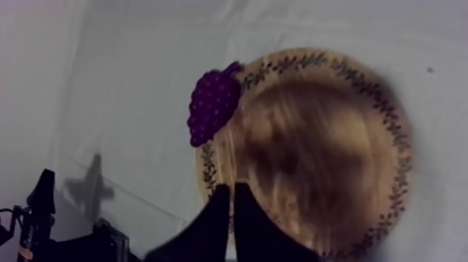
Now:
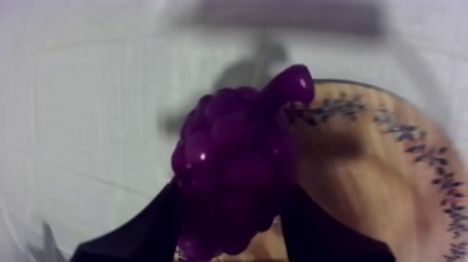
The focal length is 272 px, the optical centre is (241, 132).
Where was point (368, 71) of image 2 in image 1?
[332, 43]
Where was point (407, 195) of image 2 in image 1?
[356, 114]
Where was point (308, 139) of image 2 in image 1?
[296, 76]
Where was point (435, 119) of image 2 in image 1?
[373, 70]
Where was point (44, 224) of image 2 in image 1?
[97, 154]
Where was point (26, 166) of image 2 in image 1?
[98, 106]
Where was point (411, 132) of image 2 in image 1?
[355, 74]
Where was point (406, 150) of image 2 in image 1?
[353, 84]
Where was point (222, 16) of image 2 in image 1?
[259, 14]
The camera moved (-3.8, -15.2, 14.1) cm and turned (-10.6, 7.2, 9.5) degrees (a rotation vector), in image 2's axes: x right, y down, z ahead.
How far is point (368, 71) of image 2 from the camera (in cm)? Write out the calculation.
Same point in image 1: (332, 43)
Lens distortion: too large to triangulate
Estimated depth ≈ 17.9 cm
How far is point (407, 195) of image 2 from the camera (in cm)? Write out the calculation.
Same point in image 1: (356, 114)
Lens distortion: too large to triangulate
Estimated depth ≈ 18.3 cm
